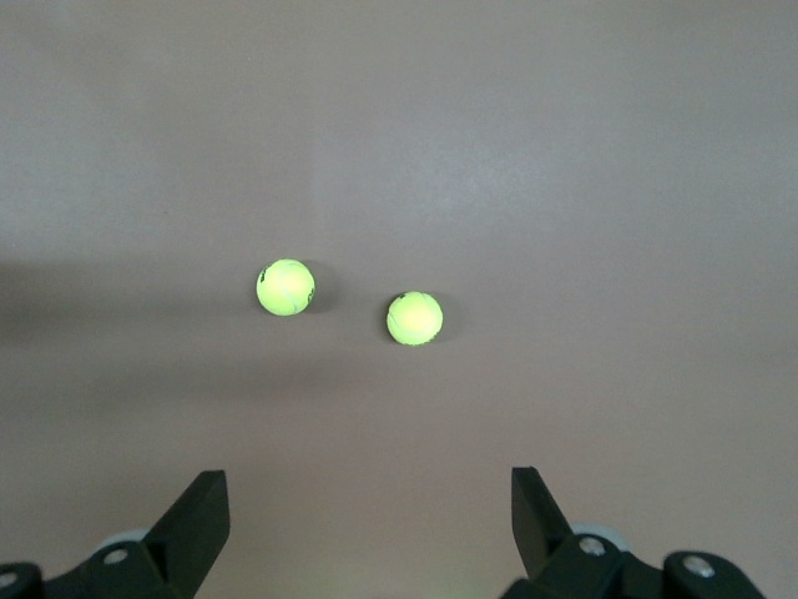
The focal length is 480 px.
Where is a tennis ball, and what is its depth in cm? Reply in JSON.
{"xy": [287, 286], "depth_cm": 54.8}
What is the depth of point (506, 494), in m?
0.666
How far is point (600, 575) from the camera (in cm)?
9.5
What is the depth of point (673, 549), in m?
0.691
